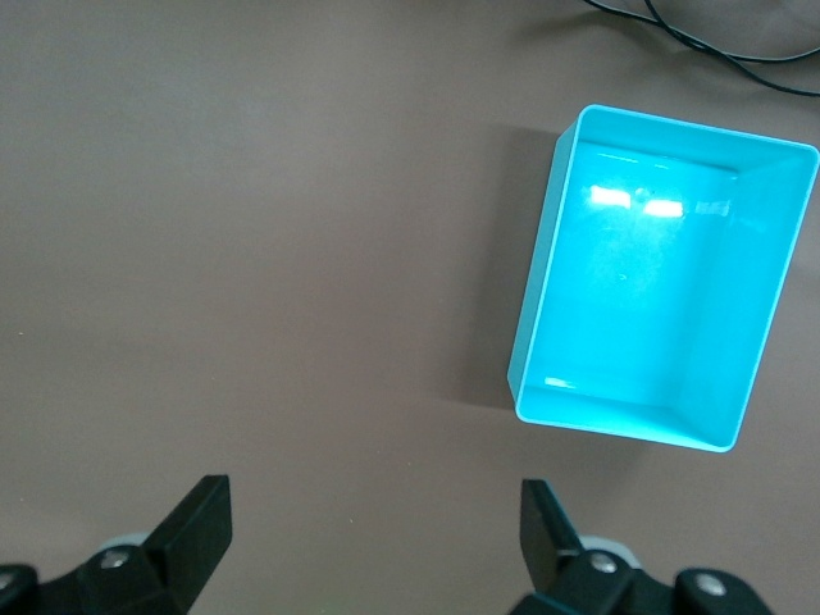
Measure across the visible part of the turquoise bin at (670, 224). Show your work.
True size ≈ 31.8 cm
Edges: (627, 436), (693, 125)
Size in pixels = √((693 − 627)² + (436 − 125)²) = 318 px
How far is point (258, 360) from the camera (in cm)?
60.8
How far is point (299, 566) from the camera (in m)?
0.66
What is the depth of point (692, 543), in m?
0.65
